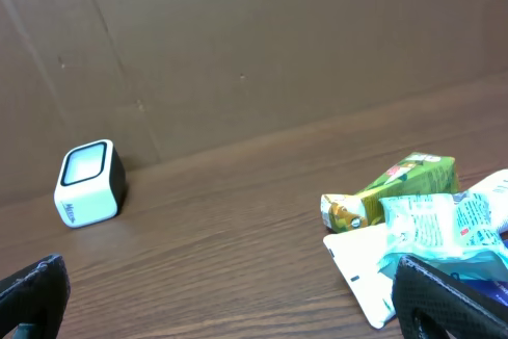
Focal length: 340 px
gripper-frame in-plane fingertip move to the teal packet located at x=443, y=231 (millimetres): right: 145 and down: 74
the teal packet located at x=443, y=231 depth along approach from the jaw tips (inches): 4.5
